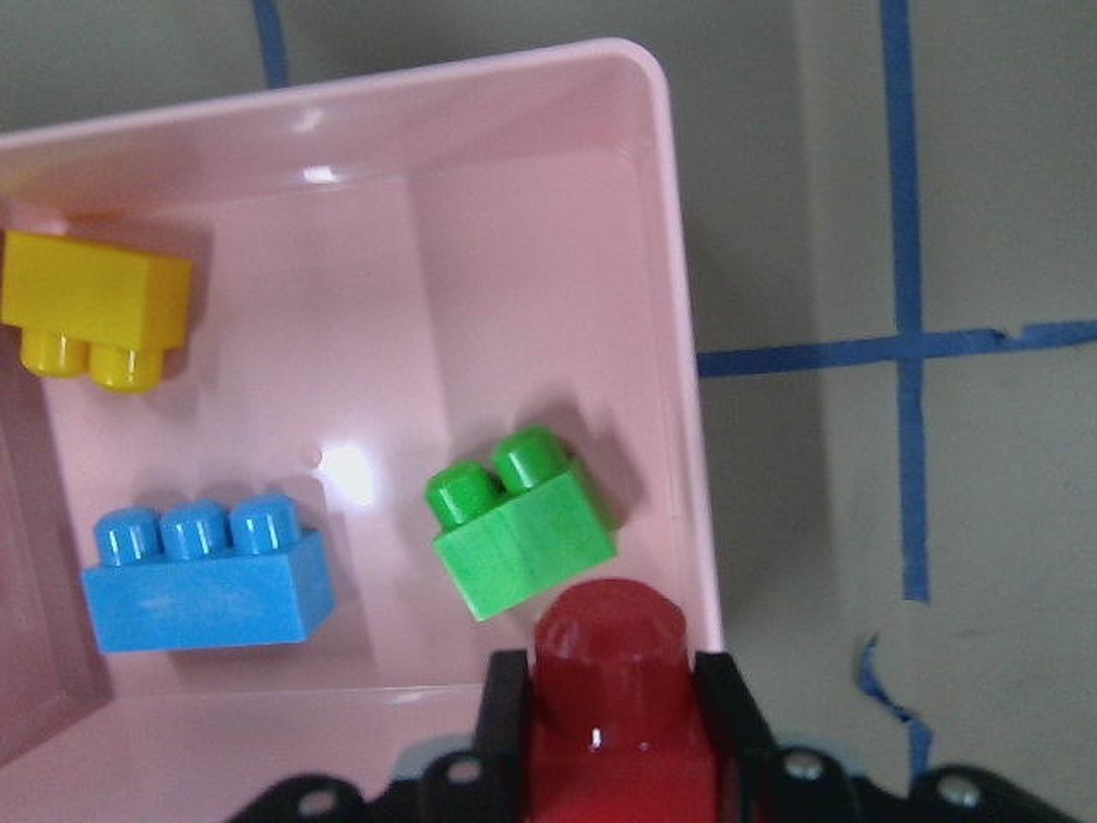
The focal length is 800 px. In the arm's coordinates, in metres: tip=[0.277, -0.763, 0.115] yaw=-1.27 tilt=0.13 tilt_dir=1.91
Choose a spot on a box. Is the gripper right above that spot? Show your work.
Box: pixel (436, 252)
Where the gripper would land: (610, 698)
Offset right in the image ≈ -0.070 m
Offset up in the image ≈ 0.100 m
Image right, in the arm's axes = (cos(yaw), sin(yaw)) = (cos(-1.27), sin(-1.27)) = (0.296, -0.955)
Image up, in the arm's axes = (-sin(yaw), cos(yaw)) = (0.955, 0.296)
Move = offset right × image right + offset up × image up = -0.070 × (0.296, -0.955) + 0.100 × (0.955, 0.296) = (0.075, 0.096) m
Goal = tip + move = (0.277, -0.763) + (0.075, 0.096) = (0.352, -0.667) m
Length of the move = √(0.075² + 0.096²) = 0.122 m
Lined up (within 0.02 m)? 0.122 ≥ 0.02, so no
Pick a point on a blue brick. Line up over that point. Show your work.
Blue brick: pixel (189, 578)
Where the gripper would land: (610, 698)
Offset right in the image ≈ -0.162 m
Offset up in the image ≈ -0.016 m (measured in the arm's xy plane; from this camera angle, the point appears above the landing spot)
Image right, in the arm's axes = (cos(yaw), sin(yaw)) = (cos(-1.27), sin(-1.27)) = (0.296, -0.955)
Image up, in the arm's axes = (-sin(yaw), cos(yaw)) = (0.955, 0.296)
Move = offset right × image right + offset up × image up = -0.162 × (0.296, -0.955) + (-0.016) × (0.955, 0.296) = (-0.063, 0.150) m
Goal = tip + move = (0.277, -0.763) + (-0.063, 0.150) = (0.214, -0.613) m
Length of the move = √((-0.063)² + 0.150²) = 0.163 m
Lined up before the move (within 0.02 m)? 0.163 ≥ 0.02, so no
